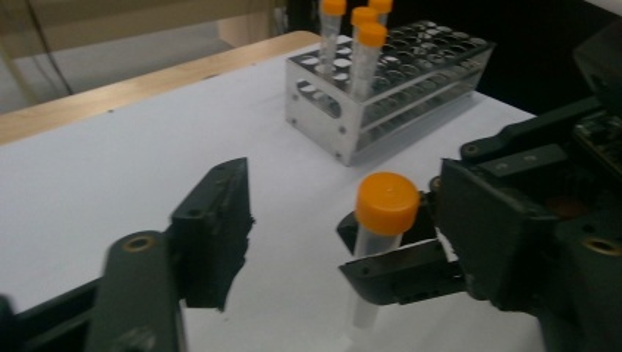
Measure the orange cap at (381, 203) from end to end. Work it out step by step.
True size ≈ 2.1 cm
Edges: (357, 199), (417, 209)
Size in pixels = √((417 - 357)² + (209 - 199)²) = 61 px
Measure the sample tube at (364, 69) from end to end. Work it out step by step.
True size ≈ 6.1 cm
Edges: (358, 100), (374, 24)
Size in pixels = √((374 - 358)² + (100 - 24)²) = 78 px
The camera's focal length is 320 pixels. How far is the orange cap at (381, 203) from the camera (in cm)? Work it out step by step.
Distance = focal length × true size / size in pixels = 320 × 2.1 / 61 = 11.0 cm
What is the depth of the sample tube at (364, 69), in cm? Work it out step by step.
Distance = focal length × true size / size in pixels = 320 × 6.1 / 78 = 25.0 cm
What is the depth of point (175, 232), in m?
0.073
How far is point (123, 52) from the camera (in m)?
1.999
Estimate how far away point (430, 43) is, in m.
0.372
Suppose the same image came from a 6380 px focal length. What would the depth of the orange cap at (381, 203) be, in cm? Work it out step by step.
Distance = focal length × true size / size in pixels = 6380 × 2.1 / 61 = 219.6 cm
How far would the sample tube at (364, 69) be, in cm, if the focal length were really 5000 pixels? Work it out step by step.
Distance = focal length × true size / size in pixels = 5000 × 6.1 / 78 = 391.0 cm
